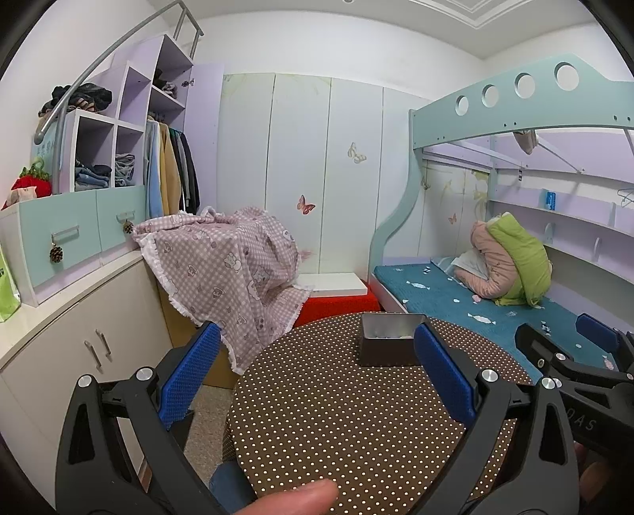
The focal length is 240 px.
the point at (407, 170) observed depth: 1.65 m
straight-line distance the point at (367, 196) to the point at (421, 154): 0.54 m
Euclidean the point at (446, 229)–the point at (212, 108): 2.00 m
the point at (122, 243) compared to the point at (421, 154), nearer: the point at (122, 243)
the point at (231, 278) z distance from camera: 0.91 m
